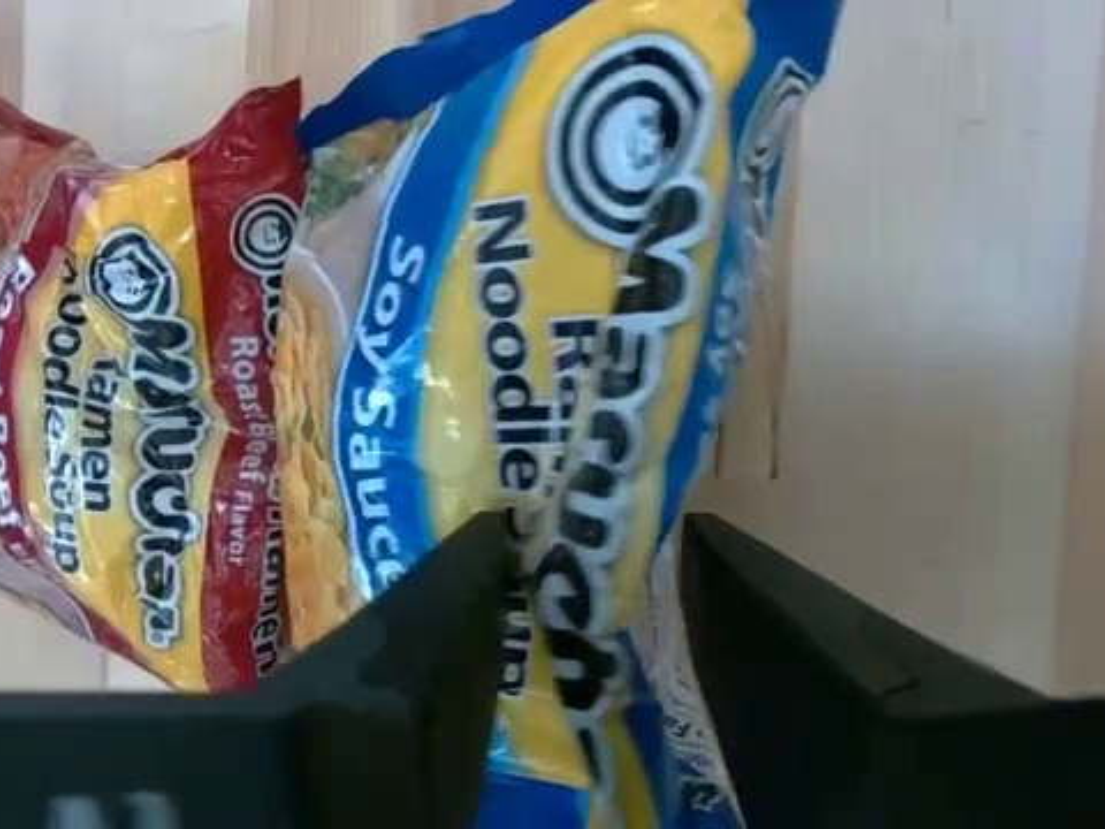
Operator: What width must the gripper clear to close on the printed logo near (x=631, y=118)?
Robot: 2.3 cm.
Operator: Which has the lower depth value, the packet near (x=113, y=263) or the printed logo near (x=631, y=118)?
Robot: The printed logo.
